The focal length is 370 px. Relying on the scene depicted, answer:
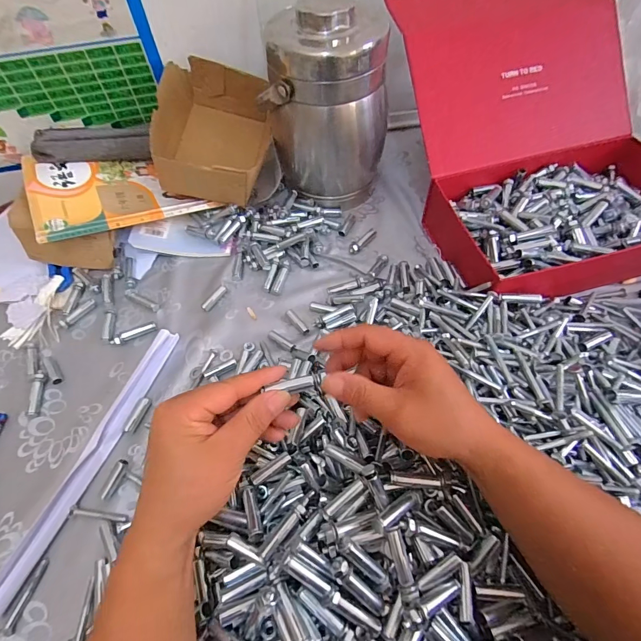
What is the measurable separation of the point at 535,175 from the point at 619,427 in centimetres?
33.8

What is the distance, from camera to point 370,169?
1.792ft

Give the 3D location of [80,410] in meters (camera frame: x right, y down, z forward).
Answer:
(-0.274, 0.103, 0.424)

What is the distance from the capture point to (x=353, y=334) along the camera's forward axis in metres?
0.29

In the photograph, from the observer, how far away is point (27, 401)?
0.43 m

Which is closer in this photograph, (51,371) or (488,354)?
(488,354)

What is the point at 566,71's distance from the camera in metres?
0.48

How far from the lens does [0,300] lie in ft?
1.68

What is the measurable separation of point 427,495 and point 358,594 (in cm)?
9.4

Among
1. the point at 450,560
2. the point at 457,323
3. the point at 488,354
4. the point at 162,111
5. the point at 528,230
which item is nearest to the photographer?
the point at 450,560

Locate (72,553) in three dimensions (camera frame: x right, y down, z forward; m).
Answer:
(-0.234, 0.220, 0.350)

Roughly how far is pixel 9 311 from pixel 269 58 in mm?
472

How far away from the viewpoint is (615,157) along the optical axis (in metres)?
0.53

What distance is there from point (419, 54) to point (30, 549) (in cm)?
68.3

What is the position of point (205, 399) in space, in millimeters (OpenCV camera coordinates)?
(-79, 55, 257)

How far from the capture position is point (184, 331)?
0.47 meters

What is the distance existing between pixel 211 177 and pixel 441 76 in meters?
0.33

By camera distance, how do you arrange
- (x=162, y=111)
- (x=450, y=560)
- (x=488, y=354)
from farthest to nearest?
1. (x=162, y=111)
2. (x=488, y=354)
3. (x=450, y=560)

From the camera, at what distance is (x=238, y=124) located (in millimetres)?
620

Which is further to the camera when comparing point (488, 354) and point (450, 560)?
point (488, 354)

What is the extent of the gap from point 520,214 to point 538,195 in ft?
0.13

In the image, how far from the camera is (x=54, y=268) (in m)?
0.53
